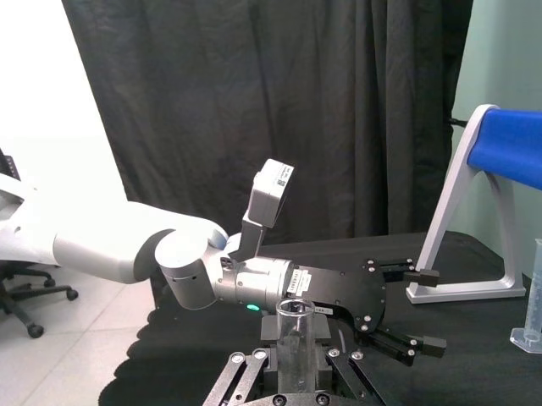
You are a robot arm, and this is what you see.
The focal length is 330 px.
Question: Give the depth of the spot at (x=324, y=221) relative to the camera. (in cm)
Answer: 124.5 centimetres

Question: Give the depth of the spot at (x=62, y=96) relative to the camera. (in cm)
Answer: 195.7 centimetres

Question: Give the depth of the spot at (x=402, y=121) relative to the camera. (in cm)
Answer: 77.1 centimetres

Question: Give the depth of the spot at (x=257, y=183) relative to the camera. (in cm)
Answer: 25.7 centimetres

